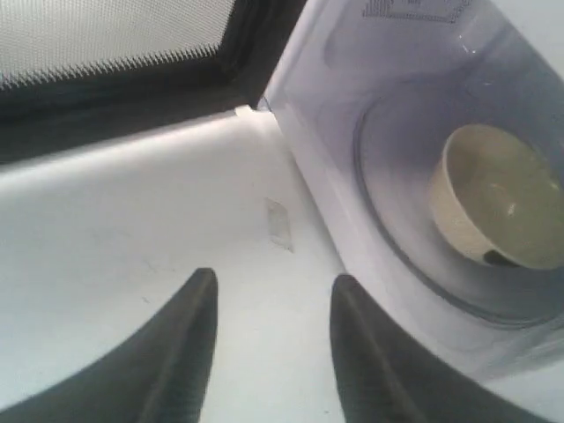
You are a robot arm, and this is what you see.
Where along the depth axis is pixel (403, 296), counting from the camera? About 11.2 inches from the camera.
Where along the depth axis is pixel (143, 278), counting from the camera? About 12.2 inches from the camera.
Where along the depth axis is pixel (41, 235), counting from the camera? About 12.0 inches from the camera.
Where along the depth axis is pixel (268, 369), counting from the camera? About 11.9 inches from the camera.
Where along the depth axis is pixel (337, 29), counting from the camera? About 13.5 inches from the camera.
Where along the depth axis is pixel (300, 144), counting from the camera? About 14.4 inches from the camera.
